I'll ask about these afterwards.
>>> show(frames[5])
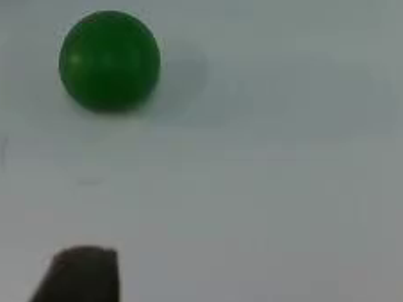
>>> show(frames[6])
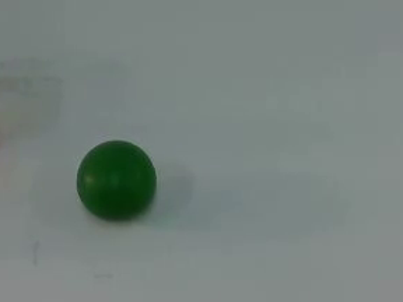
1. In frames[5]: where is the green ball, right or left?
left
